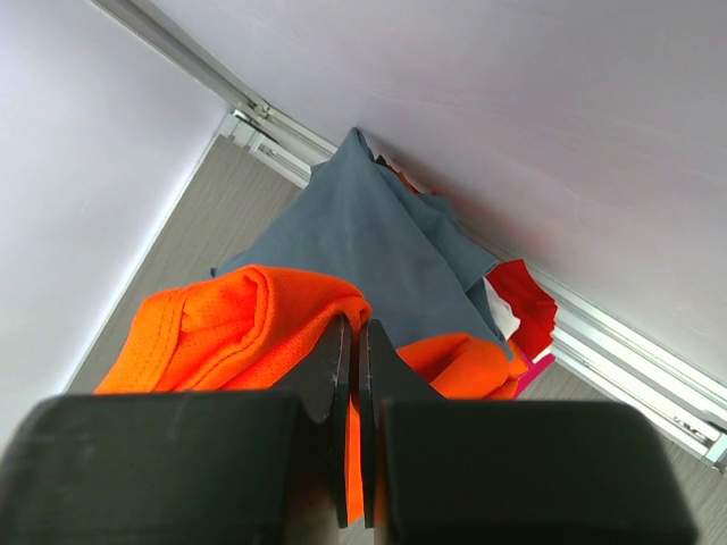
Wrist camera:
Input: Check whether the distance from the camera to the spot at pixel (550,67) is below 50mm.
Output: Nope.
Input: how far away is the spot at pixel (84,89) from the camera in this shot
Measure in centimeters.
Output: Looks like 43.3cm.
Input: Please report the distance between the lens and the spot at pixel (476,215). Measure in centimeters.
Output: It's about 38.3cm away.
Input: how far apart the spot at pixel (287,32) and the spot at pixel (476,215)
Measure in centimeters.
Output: They're about 21.9cm apart.
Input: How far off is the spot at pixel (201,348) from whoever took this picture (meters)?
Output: Roughly 0.148m.
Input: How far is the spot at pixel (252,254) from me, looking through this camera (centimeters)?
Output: Looks like 39.4cm.
